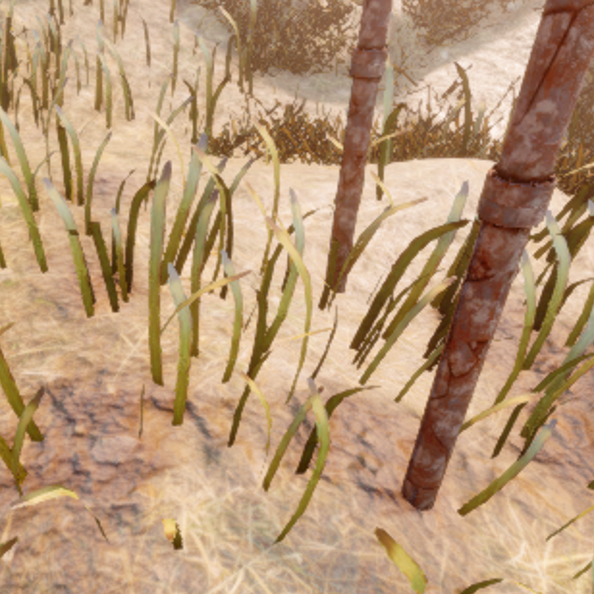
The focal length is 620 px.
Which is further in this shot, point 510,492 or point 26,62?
point 26,62

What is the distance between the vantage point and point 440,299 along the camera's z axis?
485 centimetres

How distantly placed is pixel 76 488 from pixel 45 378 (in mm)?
850

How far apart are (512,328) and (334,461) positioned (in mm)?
2435

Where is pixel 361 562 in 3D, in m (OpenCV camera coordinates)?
(0.27, 1.12, 2.54)

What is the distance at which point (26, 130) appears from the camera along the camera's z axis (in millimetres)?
8031

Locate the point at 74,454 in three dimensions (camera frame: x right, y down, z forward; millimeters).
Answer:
(-1029, 723, 2658)

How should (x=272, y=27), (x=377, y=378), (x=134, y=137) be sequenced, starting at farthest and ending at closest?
1. (x=272, y=27)
2. (x=134, y=137)
3. (x=377, y=378)

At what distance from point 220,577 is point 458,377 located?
1.22 m

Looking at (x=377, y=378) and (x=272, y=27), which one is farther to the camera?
(x=272, y=27)

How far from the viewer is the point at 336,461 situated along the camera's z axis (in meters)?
2.97

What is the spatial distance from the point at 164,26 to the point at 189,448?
9.48 m

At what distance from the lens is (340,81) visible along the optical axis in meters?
10.2

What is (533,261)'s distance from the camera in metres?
5.63

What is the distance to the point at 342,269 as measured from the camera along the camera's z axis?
4.39 metres

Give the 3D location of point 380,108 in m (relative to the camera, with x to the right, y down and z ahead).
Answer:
(1.05, -2.52, 9.61)

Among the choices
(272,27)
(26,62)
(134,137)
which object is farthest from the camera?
(272,27)

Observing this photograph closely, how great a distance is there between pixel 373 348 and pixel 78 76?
268 inches

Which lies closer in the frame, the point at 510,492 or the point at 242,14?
the point at 510,492

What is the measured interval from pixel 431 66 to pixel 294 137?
296 centimetres

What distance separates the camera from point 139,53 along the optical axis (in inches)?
398

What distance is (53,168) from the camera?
5.30m

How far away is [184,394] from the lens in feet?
9.20
